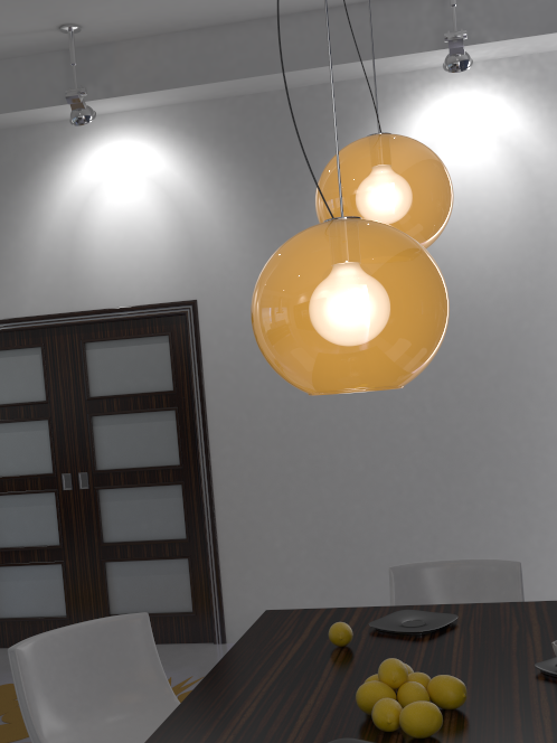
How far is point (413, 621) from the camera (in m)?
2.994
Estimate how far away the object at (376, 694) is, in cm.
224.2
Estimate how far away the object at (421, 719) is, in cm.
209.2
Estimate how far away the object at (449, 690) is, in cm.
225.2
